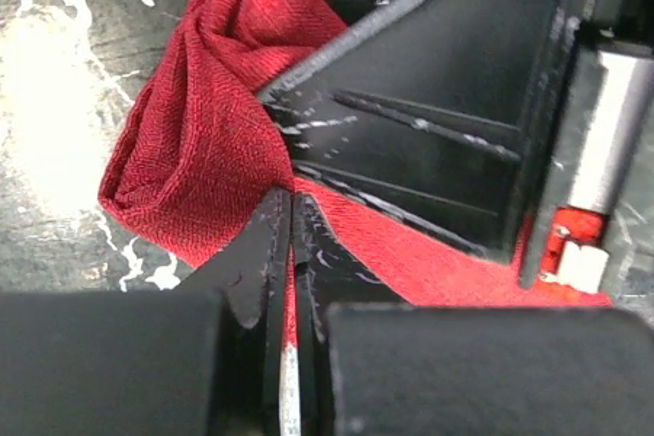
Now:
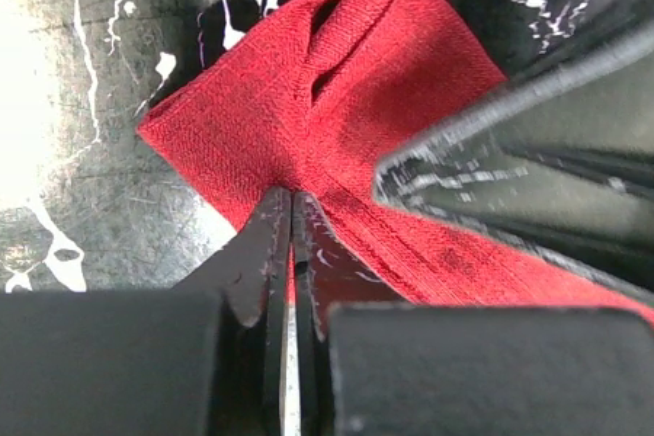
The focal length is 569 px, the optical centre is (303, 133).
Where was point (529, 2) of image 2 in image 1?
out of view
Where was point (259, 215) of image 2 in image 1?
on the gripper
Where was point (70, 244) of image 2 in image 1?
out of view
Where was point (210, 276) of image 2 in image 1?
on the gripper
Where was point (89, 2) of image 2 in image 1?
out of view
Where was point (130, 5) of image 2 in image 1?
out of view
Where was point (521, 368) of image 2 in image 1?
on the gripper
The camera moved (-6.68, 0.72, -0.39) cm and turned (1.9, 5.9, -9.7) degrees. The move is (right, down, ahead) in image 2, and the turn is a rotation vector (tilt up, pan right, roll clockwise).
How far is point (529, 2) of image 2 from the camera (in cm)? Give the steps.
Same point in image 1: out of view, so can't triangulate
Depth ≈ 18.2 cm
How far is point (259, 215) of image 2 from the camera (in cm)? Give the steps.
Same point in image 1: it moves with the camera, so can't triangulate
Depth ≈ 12.6 cm
